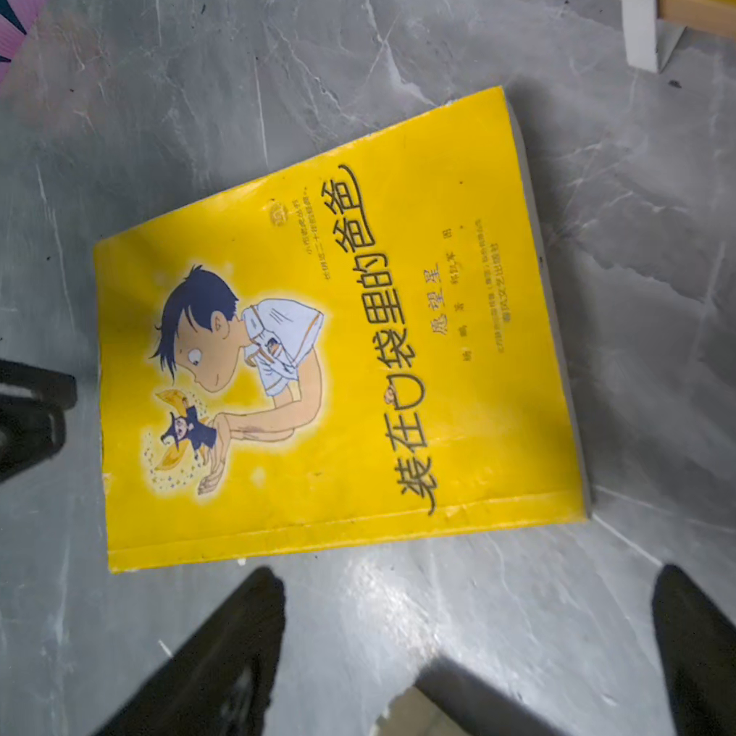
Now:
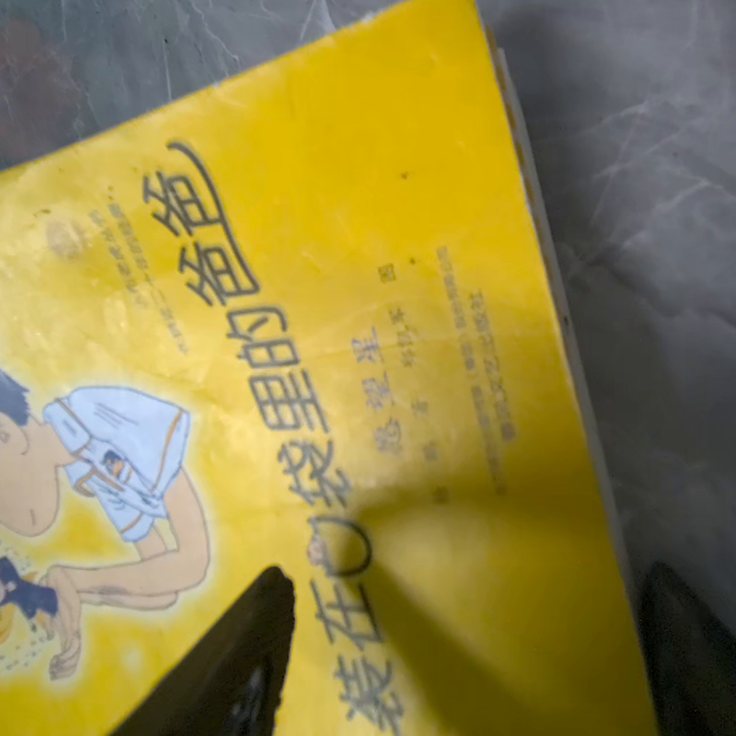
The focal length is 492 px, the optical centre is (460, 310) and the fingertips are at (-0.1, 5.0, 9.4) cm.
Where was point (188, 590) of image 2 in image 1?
[302, 426]
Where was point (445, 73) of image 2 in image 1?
[486, 131]
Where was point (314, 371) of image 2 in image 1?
[399, 289]
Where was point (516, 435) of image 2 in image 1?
[512, 319]
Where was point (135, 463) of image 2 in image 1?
[285, 345]
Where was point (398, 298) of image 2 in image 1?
[451, 247]
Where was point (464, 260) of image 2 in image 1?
[489, 226]
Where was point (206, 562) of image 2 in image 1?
[318, 406]
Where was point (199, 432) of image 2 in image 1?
[328, 325]
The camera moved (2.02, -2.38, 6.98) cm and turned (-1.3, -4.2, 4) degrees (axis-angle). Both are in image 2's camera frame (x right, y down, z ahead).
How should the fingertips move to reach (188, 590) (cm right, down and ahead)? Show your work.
In image 1: (302, 426)
Lens distortion: small
Without the rotation = (302, 426) rotated by (1.3, 4.2, -4) degrees = (349, 421)
Parallax in y = 421 - 590 = -169 px
Pixels from centre = 421 - 310 = 111 px
Depth = (focal length * move down - pixels from centre * move ahead) / parallax = (492 * (-2.38) - 111 * 6.98) / (-169) = (-1170.96 - 774.78) / (-169) = -1945.74 / (-169) = 11.5 cm
Right of the camera: about -6.4 cm
Down from the camera: about 6.2 cm
Offset = (right, down, depth) - fingertips = (-6.4, 6.2, 11.5) - (-0.1, 5.0, 9.4) = (-6.3, 1.2, 2.1) cm
Between the fingers? no
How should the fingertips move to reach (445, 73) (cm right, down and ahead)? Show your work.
In image 1: (486, 131)
Lens distortion: small
Without the rotation = (486, 131) rotated by (1.3, 4.2, -4) degrees = (510, 115)
Parallax in x = 510 - 445 = 65 px
Pixels from centre = 510 - 460 = 50 px
Depth = (focal length * move right - pixels from centre * move ahead) / parallax = (492 * 2.02 - 50 * 6.98) / 65 = (993.84 - 349) / 65 = 644.84 / 65 = 9.9 cm
Right of the camera: about -0.3 cm
Down from the camera: about -4.5 cm
Offset = (right, down, depth) - fingertips = (-0.3, -4.5, 9.9) - (-0.1, 5.0, 9.4) = (-0.2, -9.5, 0.5) cm
Between the fingers? no
